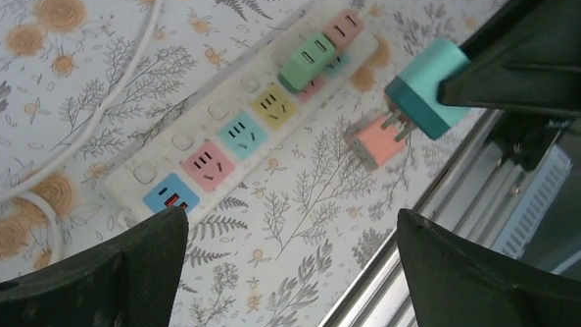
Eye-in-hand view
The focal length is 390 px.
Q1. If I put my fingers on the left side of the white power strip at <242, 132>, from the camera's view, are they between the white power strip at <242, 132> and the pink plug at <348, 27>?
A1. no

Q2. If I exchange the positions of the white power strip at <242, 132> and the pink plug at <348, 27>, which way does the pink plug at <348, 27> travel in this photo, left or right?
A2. left

